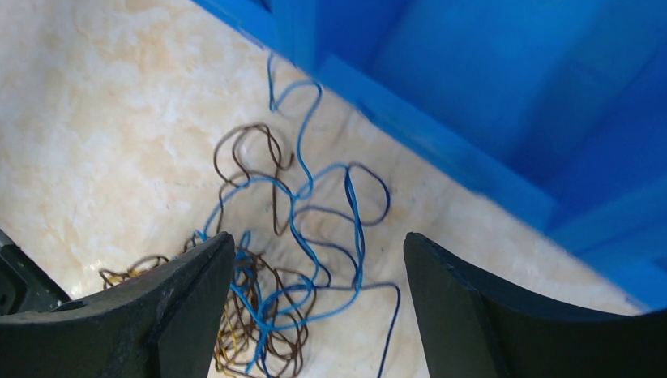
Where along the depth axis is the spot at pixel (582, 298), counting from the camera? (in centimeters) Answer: Roughly 19 cm from the viewpoint.
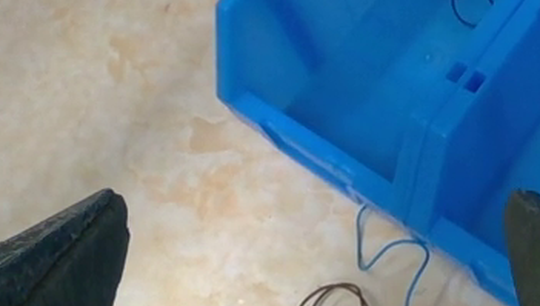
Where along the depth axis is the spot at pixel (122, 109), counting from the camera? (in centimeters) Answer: Roughly 53 cm from the viewpoint.
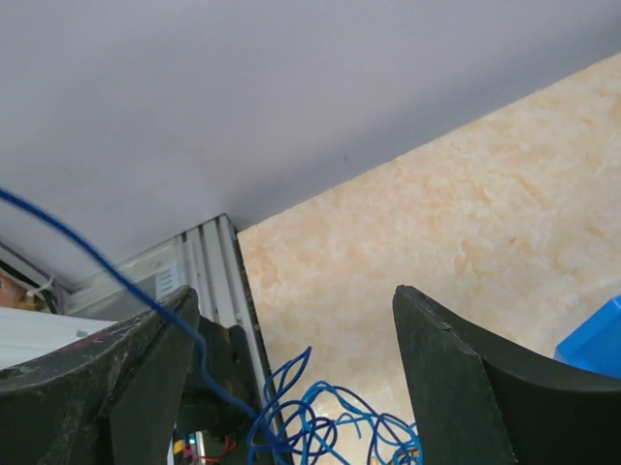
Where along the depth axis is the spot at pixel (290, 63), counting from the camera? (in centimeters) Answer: Roughly 54 cm from the viewpoint.
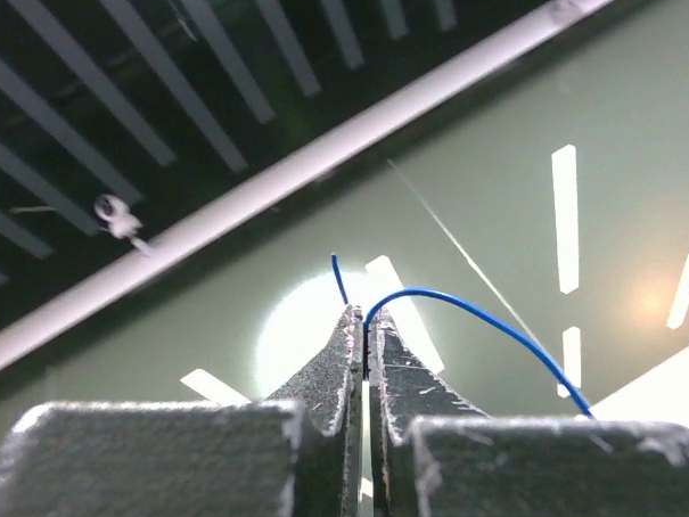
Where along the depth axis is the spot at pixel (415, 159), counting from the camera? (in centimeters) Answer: Roughly 136 cm from the viewpoint.
